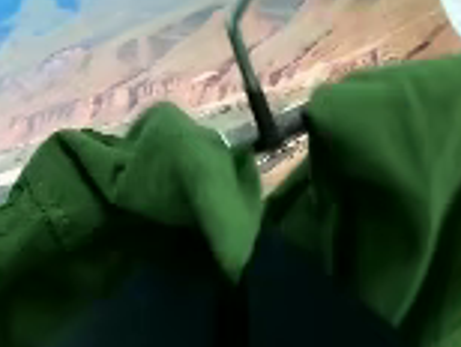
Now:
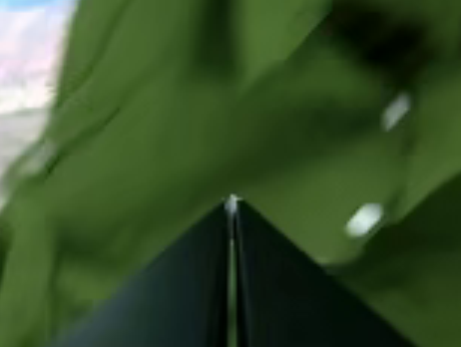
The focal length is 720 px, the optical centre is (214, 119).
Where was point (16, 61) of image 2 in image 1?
out of view
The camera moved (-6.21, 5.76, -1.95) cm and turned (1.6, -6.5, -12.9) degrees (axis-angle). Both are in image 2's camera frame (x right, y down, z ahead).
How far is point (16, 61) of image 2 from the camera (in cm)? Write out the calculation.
Same point in image 1: out of view, so can't triangulate
Depth by eye ≈ 73.3 cm
